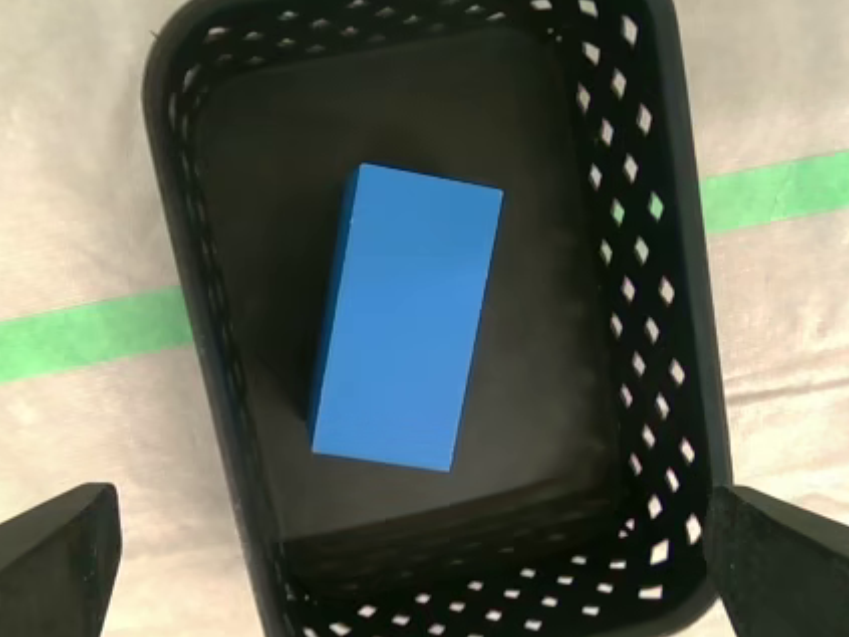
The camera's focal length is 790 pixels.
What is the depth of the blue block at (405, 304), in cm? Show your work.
Physical size ≈ 7.9 cm
Opposite edges: (378, 461), (427, 177)
Apparent size = √((427 − 378)² + (461 − 177)²) = 288 px
Distance from the camera = focal length × physical size / apparent size = 790 × 7.9 / 288 = 21.7 cm
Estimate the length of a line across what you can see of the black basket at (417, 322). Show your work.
Physical size ≈ 13.7 cm
Opposite edges: (203, 366), (705, 265)
Apparent size = √((705 − 203)² + (366 − 265)²) = 512 px
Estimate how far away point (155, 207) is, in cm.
24.6
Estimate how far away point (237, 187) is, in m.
0.248
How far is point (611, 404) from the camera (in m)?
0.272
